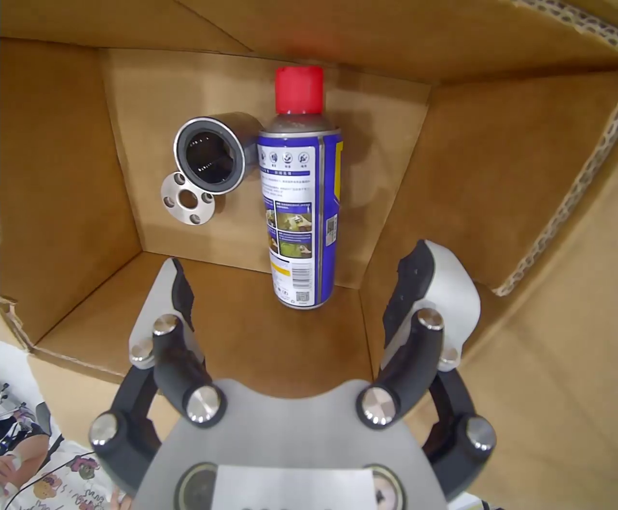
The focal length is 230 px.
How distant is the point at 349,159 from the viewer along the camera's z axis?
0.677 ft

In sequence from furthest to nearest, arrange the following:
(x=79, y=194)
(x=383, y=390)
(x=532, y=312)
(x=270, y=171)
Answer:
1. (x=79, y=194)
2. (x=270, y=171)
3. (x=532, y=312)
4. (x=383, y=390)

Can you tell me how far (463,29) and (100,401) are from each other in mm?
317

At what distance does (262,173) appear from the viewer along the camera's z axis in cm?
17.4

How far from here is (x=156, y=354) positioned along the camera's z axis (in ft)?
0.225

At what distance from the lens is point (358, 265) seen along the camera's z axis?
267 millimetres

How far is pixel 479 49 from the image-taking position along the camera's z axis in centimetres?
7.9

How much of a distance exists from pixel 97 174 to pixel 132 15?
16.7 centimetres

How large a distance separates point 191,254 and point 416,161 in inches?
10.53

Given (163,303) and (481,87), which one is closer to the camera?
(163,303)

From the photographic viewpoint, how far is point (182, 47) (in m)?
0.166

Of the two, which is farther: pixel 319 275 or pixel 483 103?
pixel 319 275

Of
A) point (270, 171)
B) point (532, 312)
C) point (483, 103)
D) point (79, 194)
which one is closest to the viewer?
point (532, 312)

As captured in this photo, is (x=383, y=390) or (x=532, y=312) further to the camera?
(x=532, y=312)

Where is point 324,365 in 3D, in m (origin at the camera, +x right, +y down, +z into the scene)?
(0.022, 0.105, 0.201)

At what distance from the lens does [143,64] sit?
0.183 metres

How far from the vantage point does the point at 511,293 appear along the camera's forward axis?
3.35 inches

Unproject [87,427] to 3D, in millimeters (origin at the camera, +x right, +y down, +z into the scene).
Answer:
(-197, 168, 194)

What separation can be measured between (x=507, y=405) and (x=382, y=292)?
0.401 ft

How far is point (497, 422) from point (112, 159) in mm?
365

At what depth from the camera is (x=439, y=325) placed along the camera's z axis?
7.3cm

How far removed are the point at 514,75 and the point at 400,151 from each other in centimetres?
11.1

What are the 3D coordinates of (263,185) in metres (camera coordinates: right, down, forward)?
(-0.028, -0.048, 0.180)
